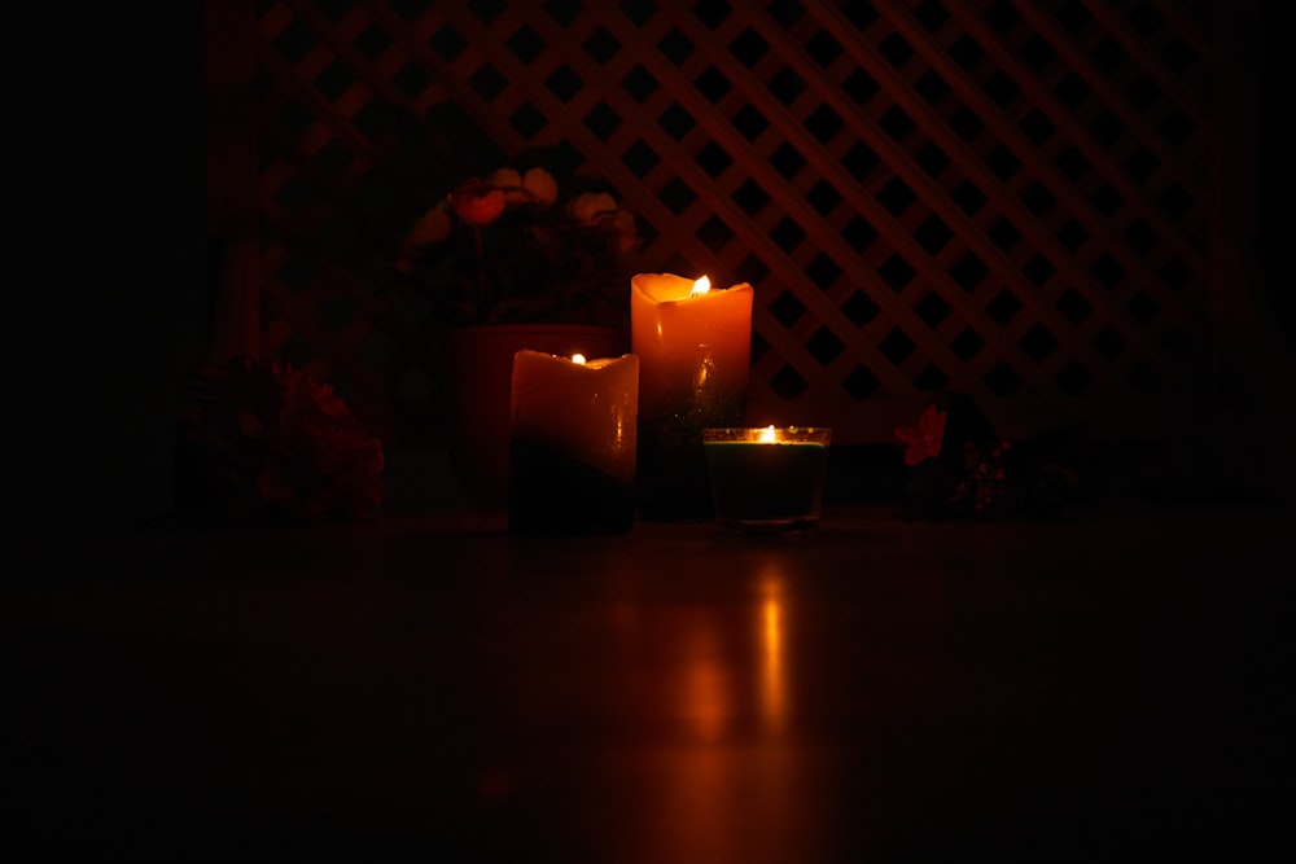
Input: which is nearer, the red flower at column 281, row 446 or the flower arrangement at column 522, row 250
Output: The nearer one is the red flower.
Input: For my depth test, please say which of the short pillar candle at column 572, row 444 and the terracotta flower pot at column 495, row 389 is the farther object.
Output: The more distant is the terracotta flower pot.
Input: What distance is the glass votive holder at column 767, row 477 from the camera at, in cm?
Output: The camera is 106.8 cm from the glass votive holder at column 767, row 477.
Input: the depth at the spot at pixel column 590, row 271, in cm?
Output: Somewhere near 142.1 cm.
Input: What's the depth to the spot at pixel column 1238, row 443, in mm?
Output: Estimated at 1632 mm.
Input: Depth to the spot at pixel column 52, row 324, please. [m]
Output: Somewhere near 1.802 m.
